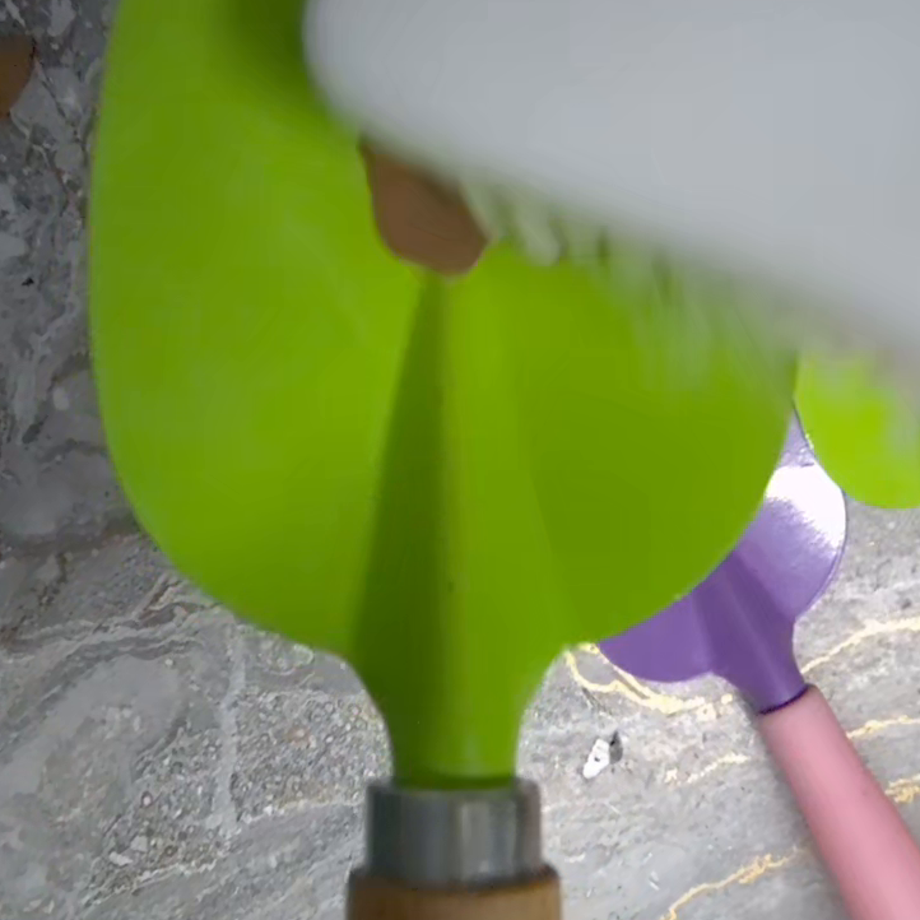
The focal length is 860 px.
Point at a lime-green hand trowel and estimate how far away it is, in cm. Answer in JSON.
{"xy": [450, 473], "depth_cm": 8.9}
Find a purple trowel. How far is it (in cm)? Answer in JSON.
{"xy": [721, 632], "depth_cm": 21.8}
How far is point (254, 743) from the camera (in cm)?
23.1
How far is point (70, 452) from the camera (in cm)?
22.1
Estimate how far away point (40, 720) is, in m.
0.231
